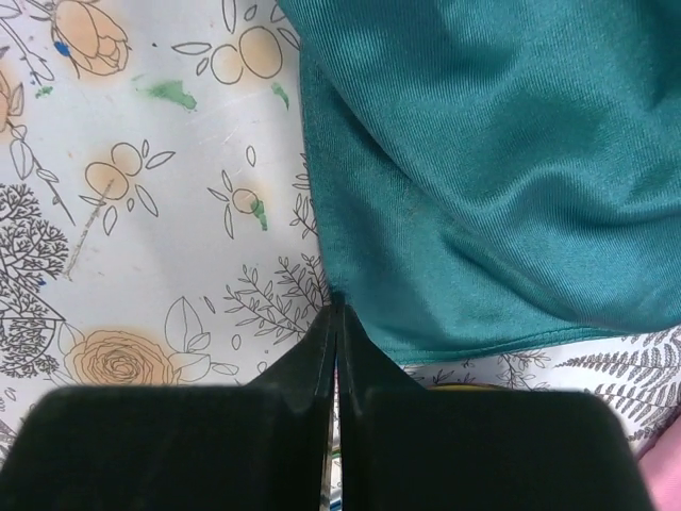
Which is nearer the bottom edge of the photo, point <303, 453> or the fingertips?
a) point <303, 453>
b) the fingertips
a
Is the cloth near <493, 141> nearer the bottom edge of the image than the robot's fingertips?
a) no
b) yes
a
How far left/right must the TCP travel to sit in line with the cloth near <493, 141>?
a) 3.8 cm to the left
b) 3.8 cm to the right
b
